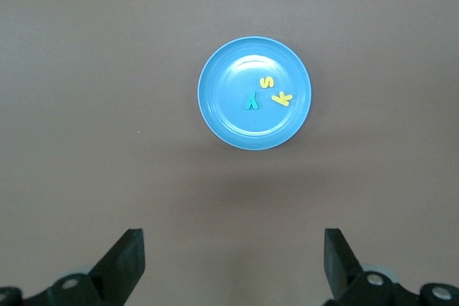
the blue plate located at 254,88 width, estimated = 195 mm
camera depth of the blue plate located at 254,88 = 547 mm
